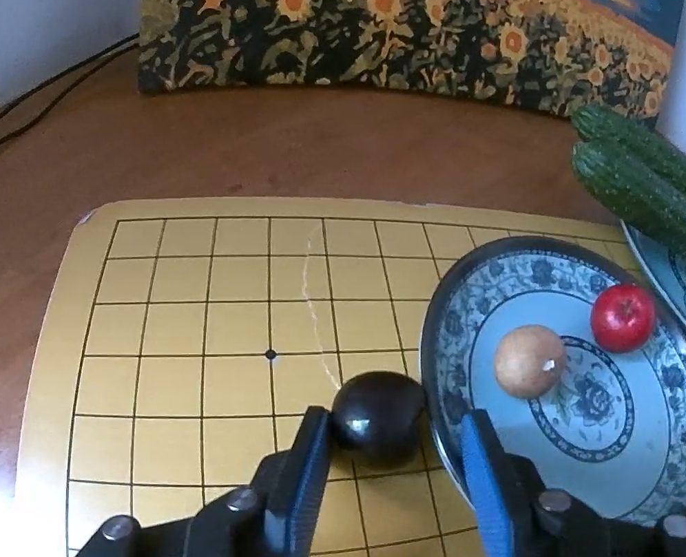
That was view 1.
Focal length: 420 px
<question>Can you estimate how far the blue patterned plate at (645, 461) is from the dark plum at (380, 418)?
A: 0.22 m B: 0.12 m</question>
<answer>B</answer>
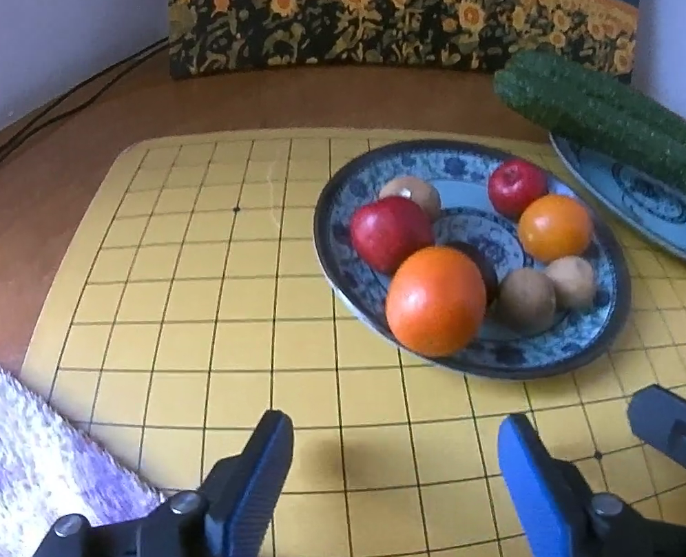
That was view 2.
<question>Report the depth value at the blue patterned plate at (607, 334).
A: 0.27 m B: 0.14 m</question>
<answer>B</answer>
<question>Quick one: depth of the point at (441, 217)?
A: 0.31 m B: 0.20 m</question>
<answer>B</answer>
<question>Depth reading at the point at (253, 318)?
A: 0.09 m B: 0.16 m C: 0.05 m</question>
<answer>B</answer>
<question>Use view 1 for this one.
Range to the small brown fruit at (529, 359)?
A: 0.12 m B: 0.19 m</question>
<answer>A</answer>
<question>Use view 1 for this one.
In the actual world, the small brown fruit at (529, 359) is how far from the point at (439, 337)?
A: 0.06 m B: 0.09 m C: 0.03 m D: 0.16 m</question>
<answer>C</answer>
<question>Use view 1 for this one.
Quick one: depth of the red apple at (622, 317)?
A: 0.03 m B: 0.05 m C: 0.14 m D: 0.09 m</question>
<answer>C</answer>
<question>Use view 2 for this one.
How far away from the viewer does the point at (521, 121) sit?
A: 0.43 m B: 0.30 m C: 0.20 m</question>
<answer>B</answer>
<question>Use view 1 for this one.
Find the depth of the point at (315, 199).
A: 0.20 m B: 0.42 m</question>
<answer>A</answer>
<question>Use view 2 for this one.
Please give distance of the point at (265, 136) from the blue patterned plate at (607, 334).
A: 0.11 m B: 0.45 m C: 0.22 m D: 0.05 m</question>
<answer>C</answer>
